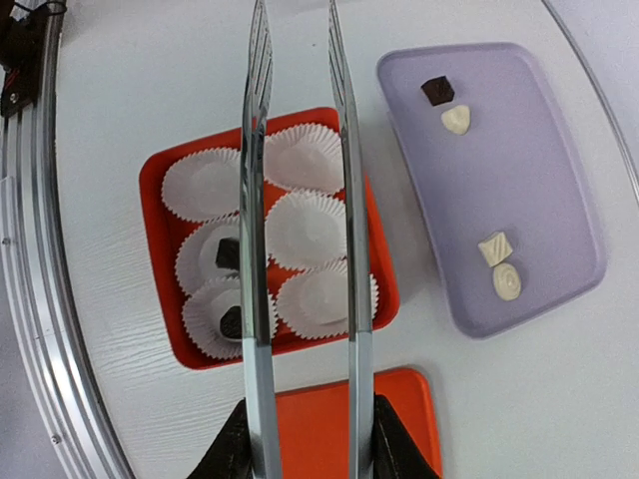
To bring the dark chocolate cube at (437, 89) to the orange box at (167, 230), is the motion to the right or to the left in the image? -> left
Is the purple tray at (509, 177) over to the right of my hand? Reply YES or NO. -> YES.
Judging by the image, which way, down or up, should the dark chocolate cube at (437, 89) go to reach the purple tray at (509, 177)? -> down
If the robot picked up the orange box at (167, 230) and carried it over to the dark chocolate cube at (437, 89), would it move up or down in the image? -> up
